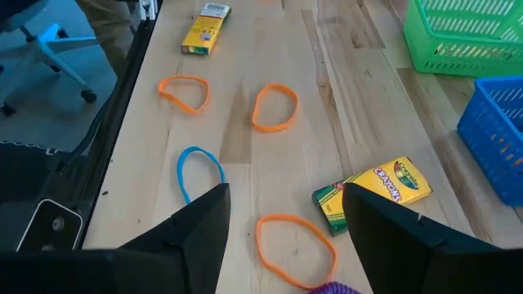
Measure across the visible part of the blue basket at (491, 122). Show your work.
Actual size ≈ 9.4 cm
Opposite edges: (490, 78), (490, 182)
Apparent size = 182 − 78 = 104 px
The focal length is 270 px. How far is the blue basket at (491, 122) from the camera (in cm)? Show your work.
Distance from the camera = focal length × actual size ÷ apparent size = 270 × 9.4 ÷ 104 = 24.4 cm
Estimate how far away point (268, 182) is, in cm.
23.8
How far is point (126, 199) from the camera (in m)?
0.227
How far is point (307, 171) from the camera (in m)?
0.246
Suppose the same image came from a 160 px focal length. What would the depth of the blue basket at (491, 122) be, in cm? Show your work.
Distance from the camera = focal length × actual size ÷ apparent size = 160 × 9.4 ÷ 104 = 14.5 cm
